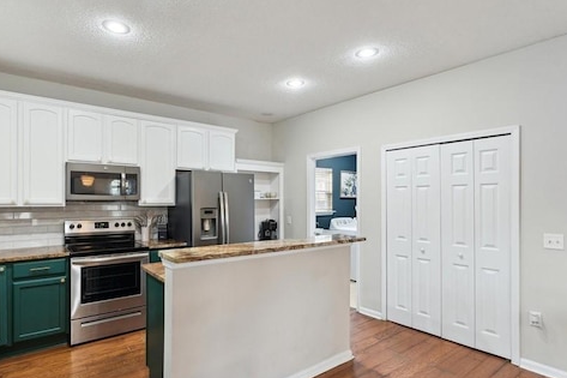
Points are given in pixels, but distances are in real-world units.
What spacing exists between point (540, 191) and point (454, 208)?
683 millimetres

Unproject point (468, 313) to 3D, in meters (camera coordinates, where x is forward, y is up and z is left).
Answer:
(3.33, -1.21, -1.77)

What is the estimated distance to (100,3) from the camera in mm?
2131

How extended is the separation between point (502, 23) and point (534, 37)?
462 mm

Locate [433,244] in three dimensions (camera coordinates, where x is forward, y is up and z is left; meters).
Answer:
(3.60, -0.58, -1.56)

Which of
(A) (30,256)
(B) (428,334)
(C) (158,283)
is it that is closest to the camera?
(C) (158,283)

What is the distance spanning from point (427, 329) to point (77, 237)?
396 cm

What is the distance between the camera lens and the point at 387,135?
157 inches

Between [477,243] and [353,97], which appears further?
[353,97]

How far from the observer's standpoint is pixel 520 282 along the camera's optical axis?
3023 millimetres

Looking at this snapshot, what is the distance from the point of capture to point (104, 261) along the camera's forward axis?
3.18m

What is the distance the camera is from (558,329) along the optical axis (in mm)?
2830

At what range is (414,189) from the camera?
147 inches

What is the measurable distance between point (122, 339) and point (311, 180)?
318 centimetres

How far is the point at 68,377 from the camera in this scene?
98.2 inches

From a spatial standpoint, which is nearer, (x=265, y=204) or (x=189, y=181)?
(x=189, y=181)

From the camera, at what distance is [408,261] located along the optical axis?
3.80 meters

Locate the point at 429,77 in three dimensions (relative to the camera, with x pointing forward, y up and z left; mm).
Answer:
(3657, 1174, -1527)

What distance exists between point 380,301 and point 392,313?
182 millimetres

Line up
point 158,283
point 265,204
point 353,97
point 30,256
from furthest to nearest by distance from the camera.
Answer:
point 265,204 → point 353,97 → point 30,256 → point 158,283

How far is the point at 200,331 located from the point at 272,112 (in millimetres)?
3594

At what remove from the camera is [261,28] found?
8.40 ft

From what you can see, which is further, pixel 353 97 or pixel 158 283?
pixel 353 97
